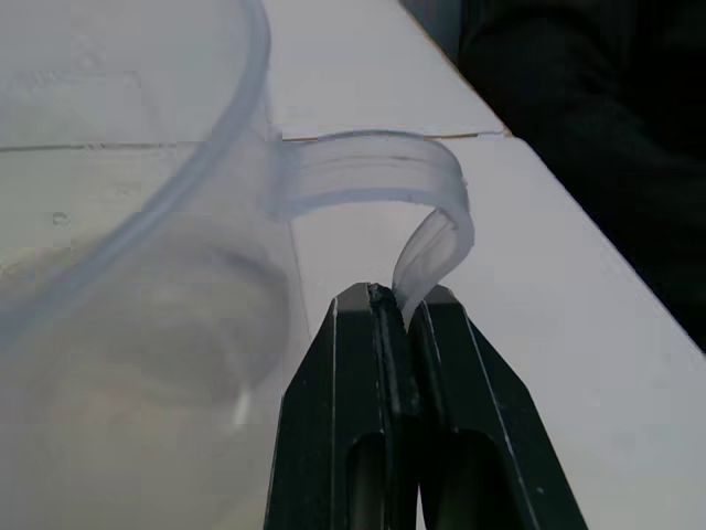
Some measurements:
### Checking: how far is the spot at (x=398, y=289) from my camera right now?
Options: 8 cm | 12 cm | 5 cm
8 cm

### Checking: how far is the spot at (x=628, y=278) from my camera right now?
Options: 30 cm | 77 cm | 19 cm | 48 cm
19 cm

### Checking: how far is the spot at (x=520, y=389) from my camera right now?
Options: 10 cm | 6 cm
6 cm

